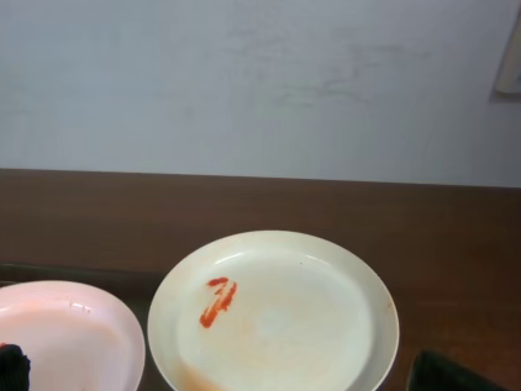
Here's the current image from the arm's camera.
Operator: Ignoring left-right and up-down, how far ahead of the fingers along the tool axis is the plate located at [273, 318] (cm)? Just the number.
Robot: 20.7
Operator: can u tell if the plate located at [273, 318] is left or right of gripper
Robot: right
